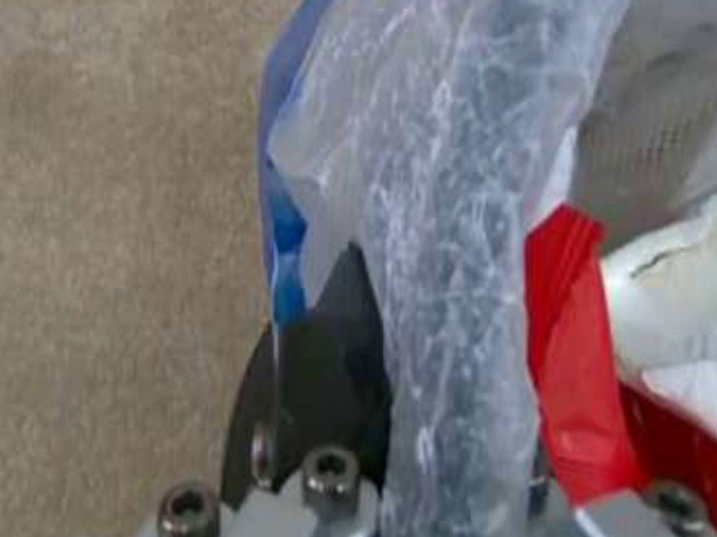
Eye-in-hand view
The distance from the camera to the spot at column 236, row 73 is 45.0 centimeters.
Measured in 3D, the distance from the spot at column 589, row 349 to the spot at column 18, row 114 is 41.4 centimeters.
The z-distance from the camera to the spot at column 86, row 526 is 35.8 centimeters.
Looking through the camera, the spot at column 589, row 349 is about 11.8 centimeters away.
